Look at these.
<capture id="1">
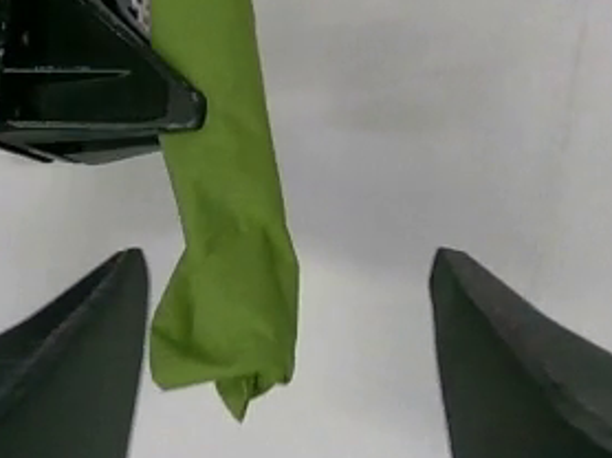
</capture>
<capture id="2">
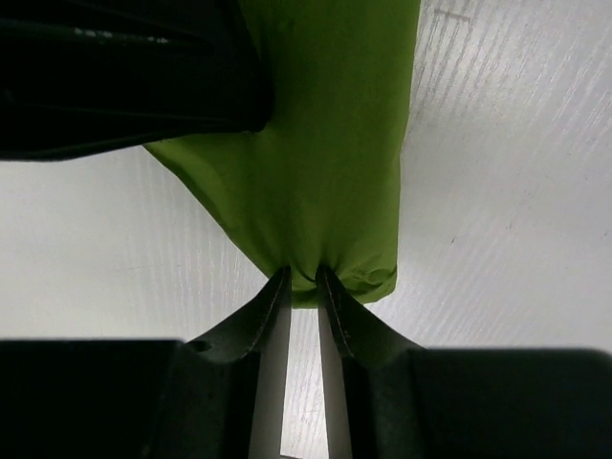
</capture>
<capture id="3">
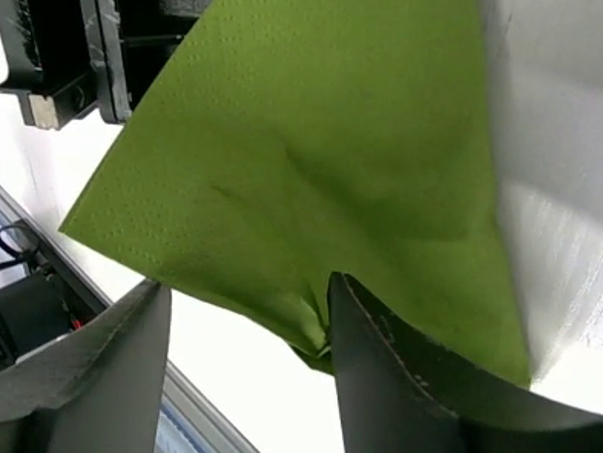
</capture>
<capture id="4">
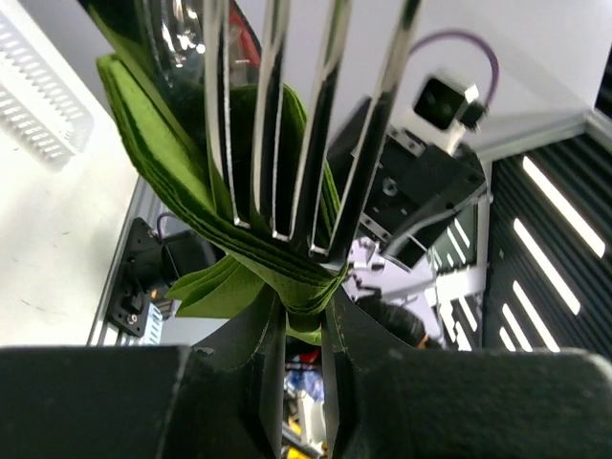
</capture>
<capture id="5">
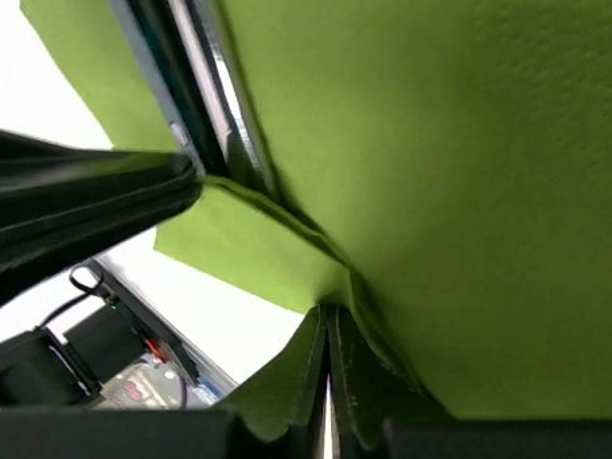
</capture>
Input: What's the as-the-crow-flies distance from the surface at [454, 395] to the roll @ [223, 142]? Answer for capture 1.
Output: About 17.9 centimeters
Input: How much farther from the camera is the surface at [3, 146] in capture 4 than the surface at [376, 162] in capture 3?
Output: 26.3 centimeters
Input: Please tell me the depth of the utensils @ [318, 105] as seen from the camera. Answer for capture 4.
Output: About 7.4 centimeters
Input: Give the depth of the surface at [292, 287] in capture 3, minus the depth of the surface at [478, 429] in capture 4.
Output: 12.6 centimeters
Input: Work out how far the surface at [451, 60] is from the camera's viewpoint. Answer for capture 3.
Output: About 15.4 centimeters
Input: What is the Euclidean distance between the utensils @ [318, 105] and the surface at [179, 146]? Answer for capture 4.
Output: About 3.5 centimeters
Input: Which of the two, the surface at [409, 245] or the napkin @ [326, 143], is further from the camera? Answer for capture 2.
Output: The surface at [409, 245]
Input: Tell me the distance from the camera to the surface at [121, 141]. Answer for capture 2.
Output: About 8.6 centimeters
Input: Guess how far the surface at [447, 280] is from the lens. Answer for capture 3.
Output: About 17.9 centimeters
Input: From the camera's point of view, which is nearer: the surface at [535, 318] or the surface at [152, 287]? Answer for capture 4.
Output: The surface at [152, 287]
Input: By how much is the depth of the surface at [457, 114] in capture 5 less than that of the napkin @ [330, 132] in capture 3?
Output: 6.3 centimeters
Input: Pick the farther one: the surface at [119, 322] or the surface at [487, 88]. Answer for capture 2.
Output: The surface at [119, 322]
